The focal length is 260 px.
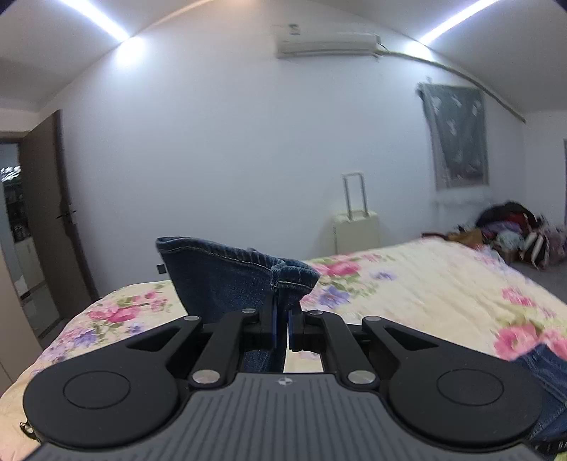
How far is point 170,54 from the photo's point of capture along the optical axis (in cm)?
173.4

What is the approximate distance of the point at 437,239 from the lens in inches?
40.71

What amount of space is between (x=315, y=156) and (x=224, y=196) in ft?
2.591

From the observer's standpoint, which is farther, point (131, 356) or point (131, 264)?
point (131, 264)

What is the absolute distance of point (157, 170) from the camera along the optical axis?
1955 mm

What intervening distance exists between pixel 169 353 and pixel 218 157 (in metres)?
2.079

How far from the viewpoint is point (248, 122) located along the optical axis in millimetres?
1938

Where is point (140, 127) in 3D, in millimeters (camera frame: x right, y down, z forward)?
(-1216, -920, 1859)

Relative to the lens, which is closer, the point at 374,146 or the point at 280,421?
the point at 280,421

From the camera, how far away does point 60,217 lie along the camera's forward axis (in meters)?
1.699

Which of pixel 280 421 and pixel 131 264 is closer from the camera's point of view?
pixel 280 421

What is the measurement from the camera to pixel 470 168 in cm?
220.9

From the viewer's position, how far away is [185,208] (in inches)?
80.40

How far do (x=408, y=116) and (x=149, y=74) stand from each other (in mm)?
2331

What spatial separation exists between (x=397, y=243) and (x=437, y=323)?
1857mm

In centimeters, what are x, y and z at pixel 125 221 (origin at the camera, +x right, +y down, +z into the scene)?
(-139.0, -13.6, 201.7)

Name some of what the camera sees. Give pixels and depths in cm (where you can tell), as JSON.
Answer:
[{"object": "dark door", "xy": [39, 213]}, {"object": "pant leg", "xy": [241, 273]}, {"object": "bed", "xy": [425, 280], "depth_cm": 73.6}, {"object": "air conditioner", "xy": [326, 43], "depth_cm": 176.7}, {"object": "jeans", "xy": [546, 369]}, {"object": "cream suitcase", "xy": [354, 227], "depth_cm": 197.2}]

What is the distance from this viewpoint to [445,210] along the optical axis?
2.263 metres
